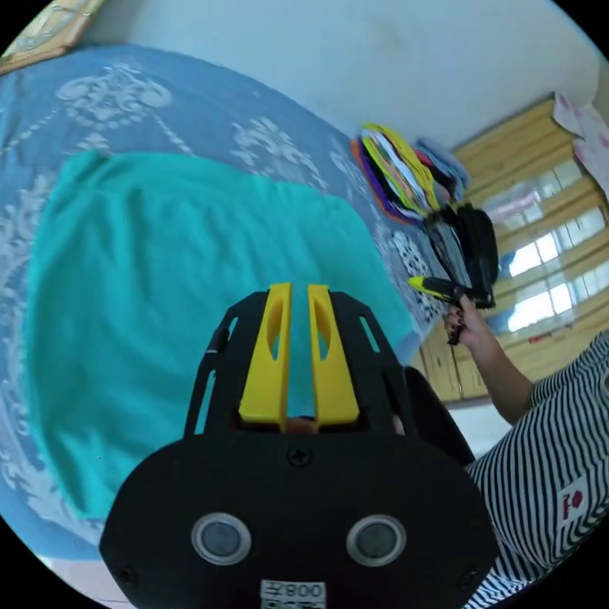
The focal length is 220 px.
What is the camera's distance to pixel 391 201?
1069mm

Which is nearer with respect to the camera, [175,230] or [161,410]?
[161,410]

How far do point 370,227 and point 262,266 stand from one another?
67.0cm

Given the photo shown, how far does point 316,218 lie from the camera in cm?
58.6

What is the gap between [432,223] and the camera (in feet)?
4.70

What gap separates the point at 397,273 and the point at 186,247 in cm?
87.4

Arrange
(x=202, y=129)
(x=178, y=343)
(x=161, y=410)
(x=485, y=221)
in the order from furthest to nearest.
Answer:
(x=485, y=221) > (x=202, y=129) > (x=178, y=343) > (x=161, y=410)

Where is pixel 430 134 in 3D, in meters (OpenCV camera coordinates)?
(1.215, -1.580, 1.421)

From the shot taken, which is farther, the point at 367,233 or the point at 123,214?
the point at 367,233

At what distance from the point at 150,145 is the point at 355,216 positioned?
2.224 ft

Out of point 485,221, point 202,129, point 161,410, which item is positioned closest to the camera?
point 161,410

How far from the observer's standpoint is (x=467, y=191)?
1665mm

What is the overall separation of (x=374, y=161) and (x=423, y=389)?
121.2 cm

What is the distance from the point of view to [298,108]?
896 mm

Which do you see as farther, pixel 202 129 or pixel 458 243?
pixel 458 243

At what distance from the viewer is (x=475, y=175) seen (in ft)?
5.15

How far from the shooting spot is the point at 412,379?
2.326ft

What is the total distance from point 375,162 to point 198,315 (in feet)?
4.20

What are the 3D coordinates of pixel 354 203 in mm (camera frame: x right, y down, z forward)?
(224, -448, 879)

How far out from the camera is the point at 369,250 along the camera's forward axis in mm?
712

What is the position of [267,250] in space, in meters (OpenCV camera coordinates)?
(-0.076, -0.112, 0.432)

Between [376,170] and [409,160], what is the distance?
206 mm

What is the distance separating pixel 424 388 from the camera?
68.2 centimetres
